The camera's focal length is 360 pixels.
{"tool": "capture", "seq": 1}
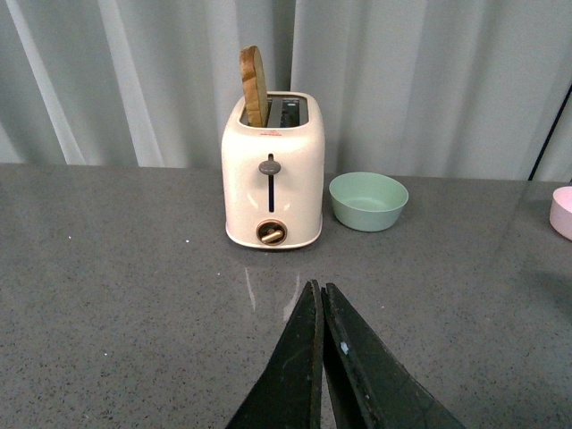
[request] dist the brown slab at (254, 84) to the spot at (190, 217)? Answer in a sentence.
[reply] The segment joining the brown slab at (254, 84) and the spot at (190, 217) has a length of 23.4cm.
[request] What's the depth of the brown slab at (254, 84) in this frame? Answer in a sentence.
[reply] The distance between the camera and the brown slab at (254, 84) comes out to 44.1cm.
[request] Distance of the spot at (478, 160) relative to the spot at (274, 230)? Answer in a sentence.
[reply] The segment joining the spot at (274, 230) and the spot at (478, 160) has a length of 46.7cm.
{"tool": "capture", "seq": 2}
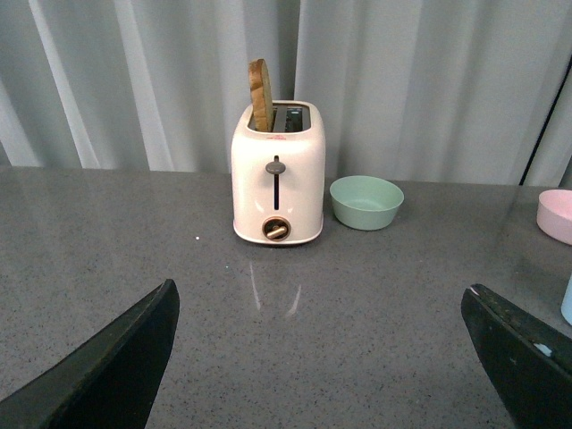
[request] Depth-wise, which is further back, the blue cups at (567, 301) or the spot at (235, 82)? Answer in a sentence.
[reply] From the camera's viewpoint, the farther of the blue cups at (567, 301) and the spot at (235, 82) is the spot at (235, 82).
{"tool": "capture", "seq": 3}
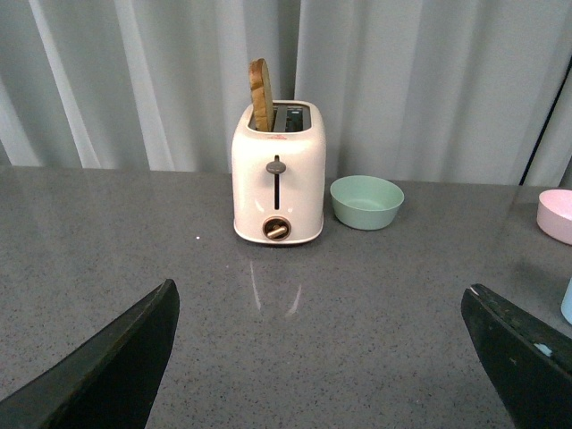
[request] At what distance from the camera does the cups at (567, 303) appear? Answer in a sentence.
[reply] The distance between the camera and the cups at (567, 303) comes out to 42.4cm.
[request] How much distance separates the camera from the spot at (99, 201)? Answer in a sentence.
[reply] The estimated depth of the spot at (99, 201) from the camera is 65.1cm.
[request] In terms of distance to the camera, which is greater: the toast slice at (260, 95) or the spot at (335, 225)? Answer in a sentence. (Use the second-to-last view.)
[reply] When the toast slice at (260, 95) and the spot at (335, 225) are compared by camera distance, the farther is the spot at (335, 225).
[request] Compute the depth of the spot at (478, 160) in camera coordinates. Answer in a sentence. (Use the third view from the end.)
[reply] From where the picture was taken, the spot at (478, 160) is about 68.3cm away.
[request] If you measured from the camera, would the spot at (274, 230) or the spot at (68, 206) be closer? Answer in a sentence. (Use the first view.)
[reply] Between the spot at (68, 206) and the spot at (274, 230), the nearer to the camera turns out to be the spot at (274, 230).
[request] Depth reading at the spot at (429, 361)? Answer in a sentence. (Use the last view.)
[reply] The spot at (429, 361) sits 36.8cm from the camera.
